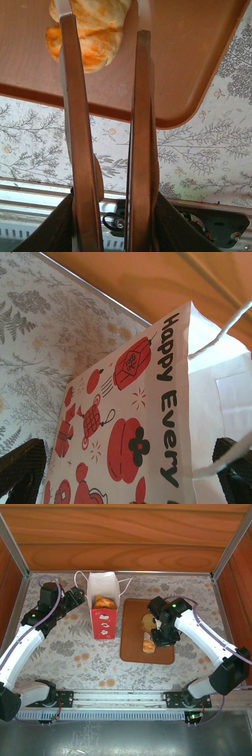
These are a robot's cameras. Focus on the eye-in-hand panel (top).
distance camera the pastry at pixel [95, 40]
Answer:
The pastry at pixel [95, 40] sits about 16.5cm away.
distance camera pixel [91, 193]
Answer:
Pixel [91, 193] sits about 7.7cm away.
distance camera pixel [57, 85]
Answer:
Pixel [57, 85] sits about 22.3cm away.
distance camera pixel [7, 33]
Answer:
Pixel [7, 33] sits about 19.6cm away.
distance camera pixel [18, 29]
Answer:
Pixel [18, 29] sits about 19.5cm away.
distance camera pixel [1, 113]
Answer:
Pixel [1, 113] sits about 23.6cm away.
